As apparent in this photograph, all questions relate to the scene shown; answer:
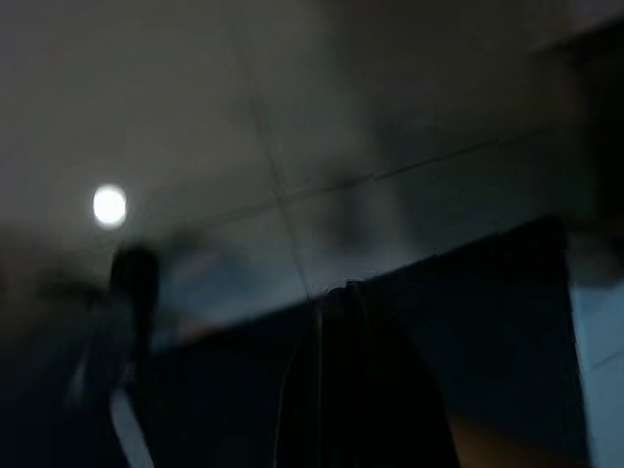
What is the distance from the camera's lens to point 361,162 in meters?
0.702

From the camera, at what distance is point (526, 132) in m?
0.884

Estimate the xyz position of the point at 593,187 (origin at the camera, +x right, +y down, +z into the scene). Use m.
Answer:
(0.673, -0.100, 0.942)

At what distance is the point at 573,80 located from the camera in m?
0.911

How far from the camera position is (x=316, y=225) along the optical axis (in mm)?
677

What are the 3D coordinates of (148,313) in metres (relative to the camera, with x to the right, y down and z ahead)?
(-0.253, 0.130, 0.610)

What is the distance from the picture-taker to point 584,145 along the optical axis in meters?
0.930

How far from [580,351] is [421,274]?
50.5 centimetres

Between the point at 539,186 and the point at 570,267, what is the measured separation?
20.7cm

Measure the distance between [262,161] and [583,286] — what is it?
0.818 meters

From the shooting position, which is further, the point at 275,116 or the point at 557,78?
the point at 557,78

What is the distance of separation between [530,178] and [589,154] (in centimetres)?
18.3

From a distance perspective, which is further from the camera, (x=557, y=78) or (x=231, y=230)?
(x=557, y=78)

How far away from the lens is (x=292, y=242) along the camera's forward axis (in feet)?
2.186

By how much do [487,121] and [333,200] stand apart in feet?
1.404

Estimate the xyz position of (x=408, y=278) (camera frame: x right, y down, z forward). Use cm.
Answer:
(18.4, 9.4, 76.1)

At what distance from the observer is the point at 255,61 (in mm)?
636

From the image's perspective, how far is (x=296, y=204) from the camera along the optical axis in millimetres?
664

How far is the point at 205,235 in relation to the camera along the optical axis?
0.623 meters

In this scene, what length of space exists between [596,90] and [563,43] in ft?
0.457

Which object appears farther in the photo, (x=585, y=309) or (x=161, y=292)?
(x=585, y=309)
